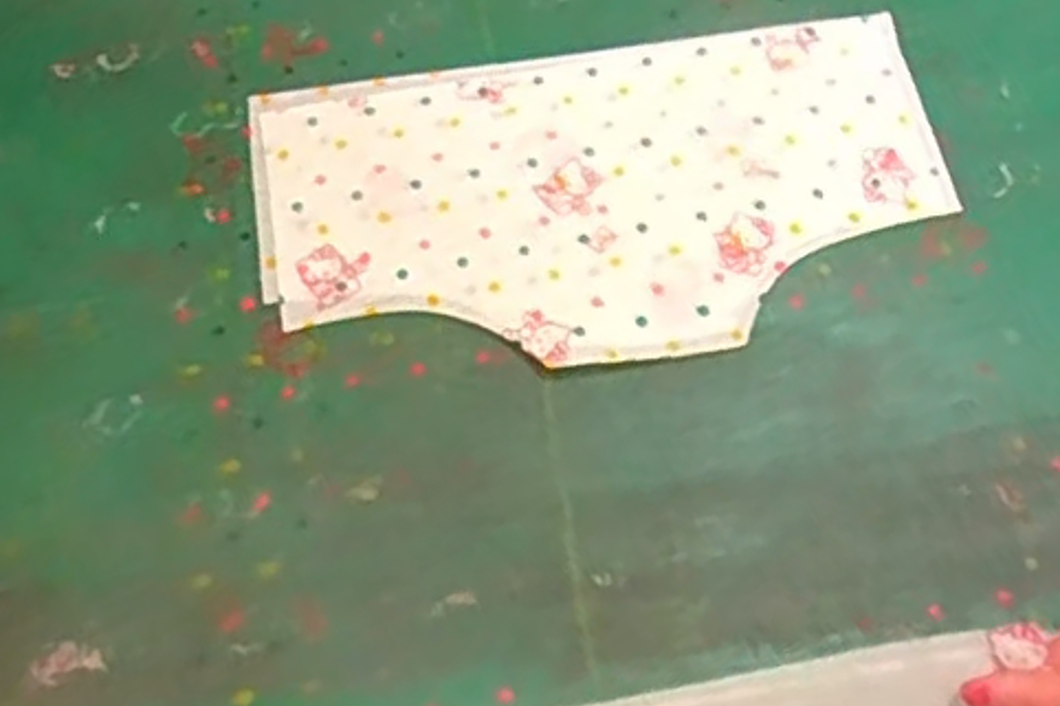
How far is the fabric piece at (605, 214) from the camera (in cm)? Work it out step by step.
Endpoints: (257, 264), (949, 169)
Real span ≈ 33.7 cm
Span in the image = √((949 − 257)² + (264 − 169)²) = 698 px
Focal length ≈ 1230 px
Depth = focal length × real span / span in the image = 1230 × 33.7 / 698 = 59.4 cm
